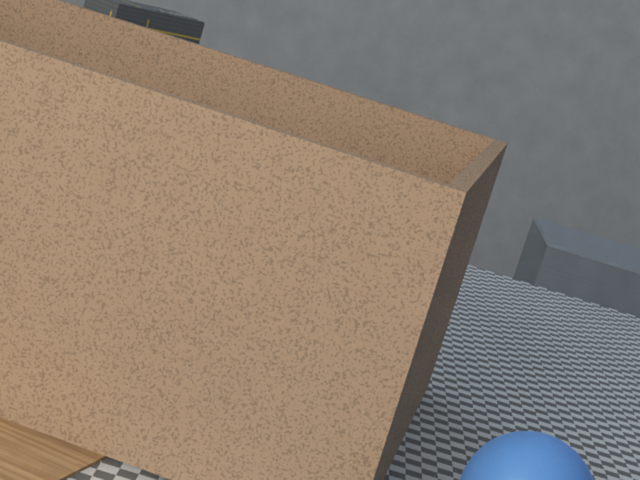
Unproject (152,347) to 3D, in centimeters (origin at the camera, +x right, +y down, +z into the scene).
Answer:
(-7.7, 4.9, 64.9)

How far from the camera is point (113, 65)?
0.937 metres

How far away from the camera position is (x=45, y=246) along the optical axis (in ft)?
2.140

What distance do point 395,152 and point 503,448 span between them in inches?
11.56

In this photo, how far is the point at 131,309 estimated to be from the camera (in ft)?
2.128

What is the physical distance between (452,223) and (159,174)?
134mm

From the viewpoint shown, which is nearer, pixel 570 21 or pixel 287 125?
pixel 287 125

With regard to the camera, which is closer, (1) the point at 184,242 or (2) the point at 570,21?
(1) the point at 184,242

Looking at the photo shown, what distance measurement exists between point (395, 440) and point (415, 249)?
147 mm

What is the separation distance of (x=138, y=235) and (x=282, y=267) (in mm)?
68

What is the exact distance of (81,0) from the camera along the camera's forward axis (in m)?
4.210

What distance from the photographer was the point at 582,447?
91.5 cm

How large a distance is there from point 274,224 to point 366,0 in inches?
153.43

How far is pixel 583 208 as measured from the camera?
15.965 ft

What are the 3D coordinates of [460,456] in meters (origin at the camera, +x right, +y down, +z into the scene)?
(0.082, 0.126, 0.822)

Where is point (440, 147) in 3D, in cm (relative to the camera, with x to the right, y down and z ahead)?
(7.7, -5.9, 90.4)

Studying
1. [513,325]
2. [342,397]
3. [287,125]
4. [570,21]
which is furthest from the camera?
[570,21]

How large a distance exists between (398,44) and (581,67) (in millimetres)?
654

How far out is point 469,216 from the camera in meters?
0.716

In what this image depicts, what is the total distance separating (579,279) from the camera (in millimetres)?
2257

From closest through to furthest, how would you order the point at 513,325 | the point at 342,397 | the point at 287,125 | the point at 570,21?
the point at 342,397
the point at 287,125
the point at 513,325
the point at 570,21

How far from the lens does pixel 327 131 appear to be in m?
0.916
